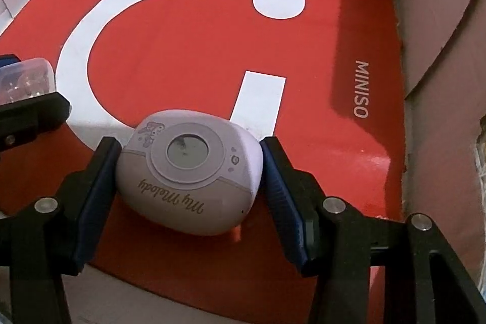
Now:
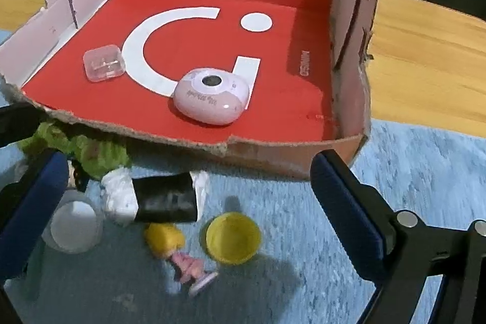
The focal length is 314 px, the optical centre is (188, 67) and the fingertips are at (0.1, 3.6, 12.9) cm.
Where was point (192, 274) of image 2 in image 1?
out of view
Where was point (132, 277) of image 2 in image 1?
out of view
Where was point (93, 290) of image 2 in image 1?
out of view
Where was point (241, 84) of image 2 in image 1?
[249, 151]
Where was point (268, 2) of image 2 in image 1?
out of view
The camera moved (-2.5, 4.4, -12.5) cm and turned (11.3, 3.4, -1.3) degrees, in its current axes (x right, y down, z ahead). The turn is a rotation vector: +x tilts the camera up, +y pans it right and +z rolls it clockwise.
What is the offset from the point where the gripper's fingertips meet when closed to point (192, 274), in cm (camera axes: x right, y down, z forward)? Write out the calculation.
In image 1: out of view, so can't triangulate
Depth by eye ≈ 13.9 cm
Right of the camera ≈ 0.2 cm
Down from the camera ≈ 10.8 cm
From the fingertips = (right, down, depth) − fingertips = (0.2, 10.8, 13.9) − (0.1, 3.6, 12.9) = (0.1, 7.2, 1.0) cm
Between the fingers? no
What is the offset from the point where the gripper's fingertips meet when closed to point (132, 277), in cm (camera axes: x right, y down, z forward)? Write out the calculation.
In image 1: out of view, so can't triangulate
Depth by eye ≈ 14.7 cm
Right of the camera ≈ -3.2 cm
Down from the camera ≈ 11.9 cm
From the fingertips = (right, down, depth) − fingertips = (-3.2, 11.9, 14.7) − (0.1, 3.6, 12.9) = (-3.3, 8.3, 1.8) cm
Between the fingers? no
